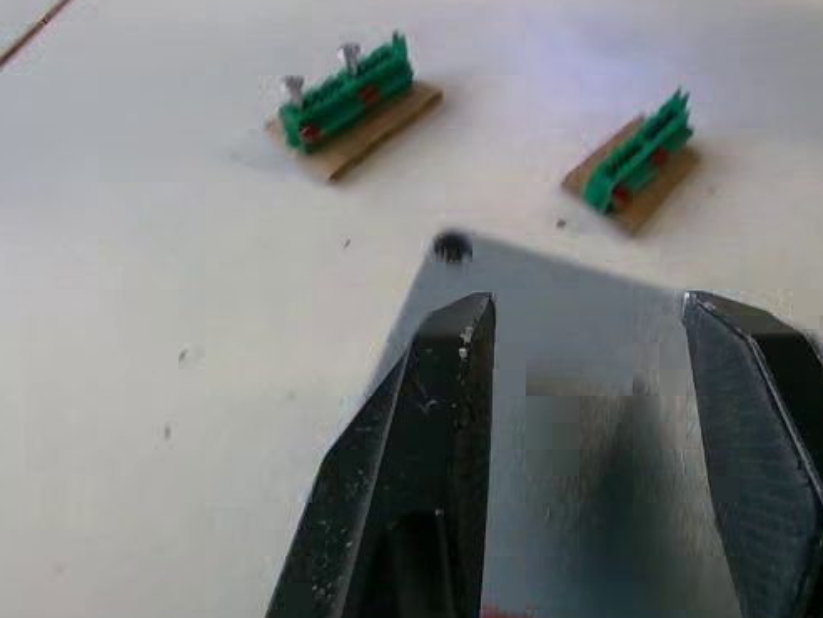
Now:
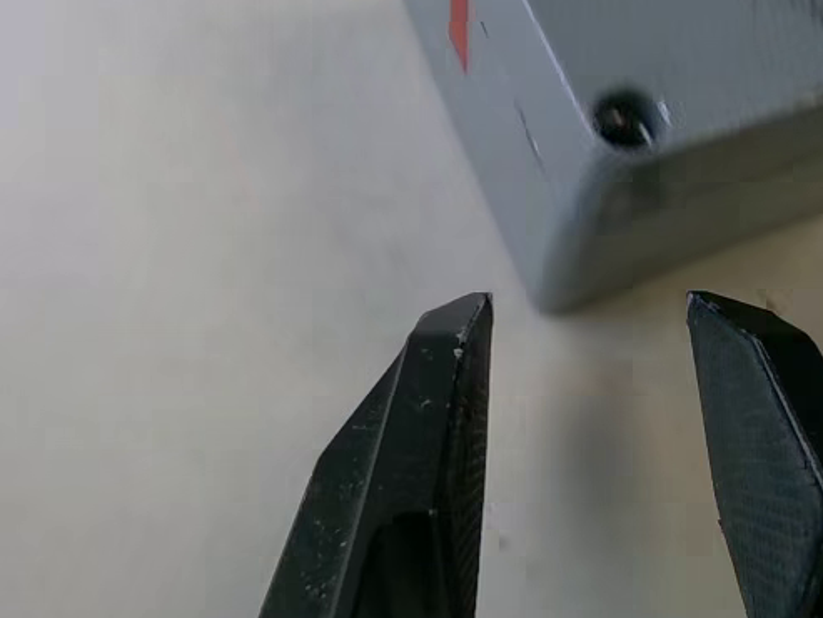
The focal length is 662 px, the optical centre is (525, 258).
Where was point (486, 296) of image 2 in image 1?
on the gripper
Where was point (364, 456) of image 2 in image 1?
on the gripper
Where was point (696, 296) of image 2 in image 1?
on the gripper
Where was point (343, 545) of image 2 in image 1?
on the gripper
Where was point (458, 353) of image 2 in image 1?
on the gripper
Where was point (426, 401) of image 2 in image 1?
on the gripper
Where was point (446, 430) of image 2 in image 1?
on the gripper
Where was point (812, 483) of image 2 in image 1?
on the gripper
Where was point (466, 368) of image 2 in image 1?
on the gripper
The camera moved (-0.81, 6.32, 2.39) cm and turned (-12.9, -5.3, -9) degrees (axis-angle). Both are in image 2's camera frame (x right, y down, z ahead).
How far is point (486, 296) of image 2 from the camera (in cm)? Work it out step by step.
Same point in image 1: it moves with the camera, so can't triangulate
Depth ≈ 9.2 cm
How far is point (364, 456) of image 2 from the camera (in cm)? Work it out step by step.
Same point in image 1: it moves with the camera, so can't triangulate
Depth ≈ 6.4 cm
